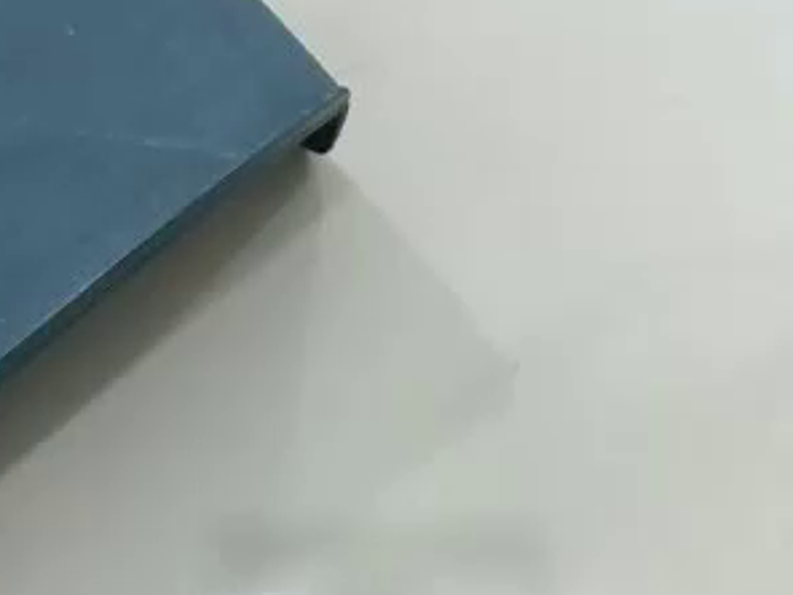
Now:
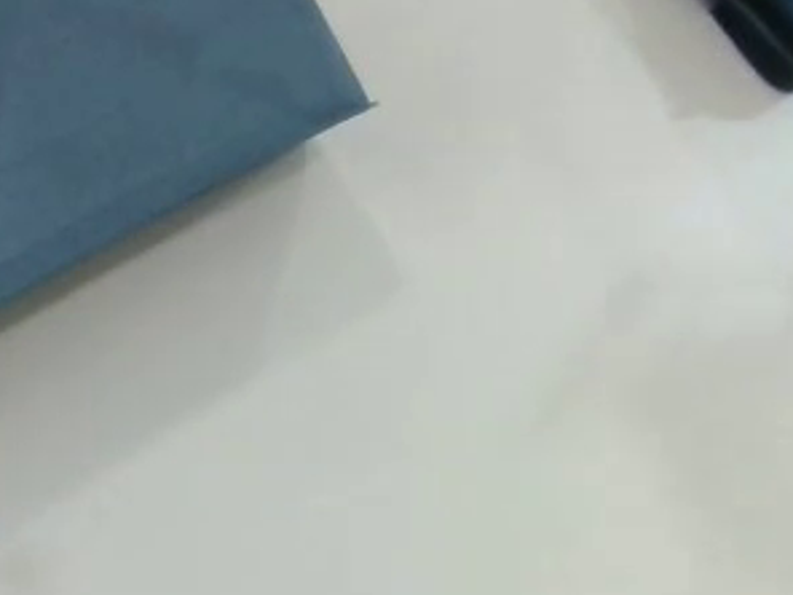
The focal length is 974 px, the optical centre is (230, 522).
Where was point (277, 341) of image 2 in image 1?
[302, 520]
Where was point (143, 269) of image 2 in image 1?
[78, 436]
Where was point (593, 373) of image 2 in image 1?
out of view
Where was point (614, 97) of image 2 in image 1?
out of view
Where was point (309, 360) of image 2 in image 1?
[359, 543]
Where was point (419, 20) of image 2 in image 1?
out of view
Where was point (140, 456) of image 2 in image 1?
out of view
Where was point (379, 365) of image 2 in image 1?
[484, 532]
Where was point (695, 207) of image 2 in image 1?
out of view
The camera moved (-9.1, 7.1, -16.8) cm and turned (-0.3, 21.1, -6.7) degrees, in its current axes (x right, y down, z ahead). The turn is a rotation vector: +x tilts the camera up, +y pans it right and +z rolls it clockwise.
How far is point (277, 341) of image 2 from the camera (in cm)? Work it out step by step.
Same point in image 1: (302, 520)
Lens distortion: small
Corrected for the turn = (302, 520) rotated by (0.3, -21.1, 6.7) degrees = (-65, 502)
Disparity in x = -65 - 277 = -342 px
Pixels from centre = -65 - 230 = -295 px
Depth = (focal length · move right - pixels from centre · move ahead) / disparity = (974 · (-9.1) - (-295) · (-16.8)) / (-342) = (-8863.4 - 4956) / (-342) = -13819.4 / (-342) = 40.4 cm
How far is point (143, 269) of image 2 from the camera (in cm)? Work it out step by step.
Same point in image 1: (78, 436)
Lens distortion: small
Corrected for the turn = (78, 436) rotated by (0.3, -21.1, 6.7) degrees = (-317, 376)
Disparity in x = -317 - 143 = -460 px
Pixels from centre = -317 - 230 = -547 px
Depth = (focal length · move right - pixels from centre · move ahead) / disparity = (974 · (-9.1) - (-547) · (-16.8)) / (-460) = (-8863.4 - 9189.6) / (-460) = -18053 / (-460) = 39.2 cm
